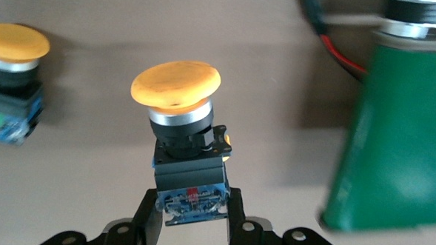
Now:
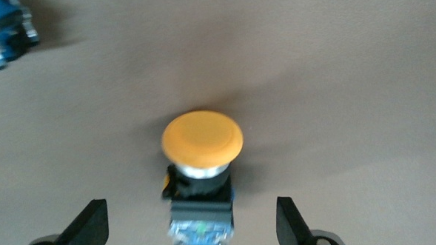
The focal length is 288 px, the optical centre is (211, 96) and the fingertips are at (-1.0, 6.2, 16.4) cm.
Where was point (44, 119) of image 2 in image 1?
out of view
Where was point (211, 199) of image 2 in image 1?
[10, 94]
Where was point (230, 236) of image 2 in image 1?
[24, 133]
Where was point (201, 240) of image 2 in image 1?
out of view
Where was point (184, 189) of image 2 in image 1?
out of view
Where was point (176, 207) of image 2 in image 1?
out of view
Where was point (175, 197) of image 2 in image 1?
out of view
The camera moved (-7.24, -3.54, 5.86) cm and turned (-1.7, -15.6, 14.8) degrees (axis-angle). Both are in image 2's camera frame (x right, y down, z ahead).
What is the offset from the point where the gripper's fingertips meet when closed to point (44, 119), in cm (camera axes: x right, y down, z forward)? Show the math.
In image 1: out of view, so can't triangulate
Estimated depth: about 15.9 cm
Right of the camera = (x - centre x) * depth / focal length = (44 - 211) * 15.9 / 288 = -9.2 cm
Down from the camera = (y - centre y) * depth / focal length = (119 - 96) * 15.9 / 288 = 1.3 cm
From the fingertips = (right, down, depth) - fingertips = (-9.2, 1.3, 15.9) - (-1.0, 6.2, 16.4) = (-8.2, -4.9, -0.5) cm
If I closed now, would that point be between the fingertips? no
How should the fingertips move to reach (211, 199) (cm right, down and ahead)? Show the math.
In image 1: (10, 94)
Lens distortion: small
With the camera's turn undone = (10, 94) rotated by (1.7, 15.6, -14.8) degrees = (114, 122)
Parallax in x = 114 - 211 = -97 px
Pixels from centre = 114 - 211 = -97 px
Depth = (focal length * move right - pixels from centre * move ahead) / parallax = (288 * (-7.24) - (-97) * 5.86) / (-97) = (-2085.12 - (-568.42)) / (-97) = -1516.7 / (-97) = 15.6 cm
Right of the camera = (x - centre x) * depth / focal length = (211 - 211) * 15.6 / 288 = 0.0 cm
Down from the camera = (y - centre y) * depth / focal length = (199 - 96) * 15.6 / 288 = 5.6 cm
From the fingertips = (right, down, depth) - fingertips = (0.0, 5.6, 15.6) - (-1.0, 6.2, 16.4) = (1.0, -0.6, -0.8) cm
If I closed now, would that point be between the fingertips? yes
